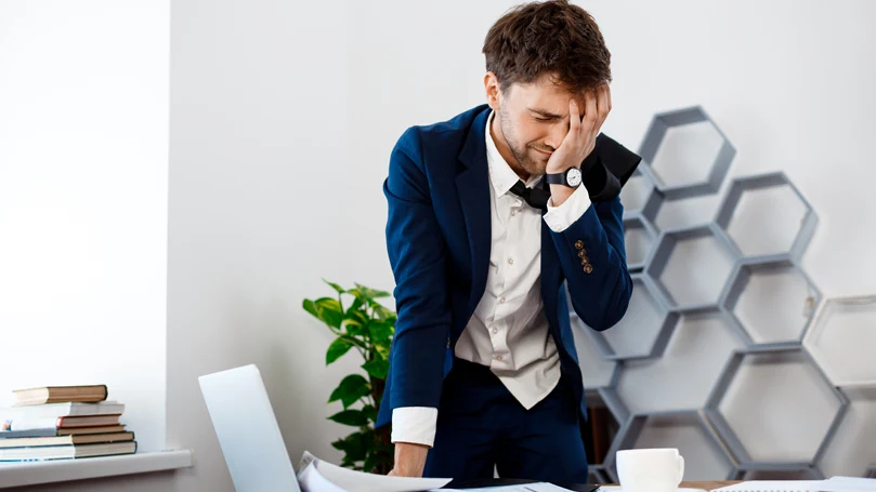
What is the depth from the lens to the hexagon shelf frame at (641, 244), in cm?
246.1
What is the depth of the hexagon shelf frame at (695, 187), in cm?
244.1
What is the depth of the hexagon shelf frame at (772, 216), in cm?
231.8
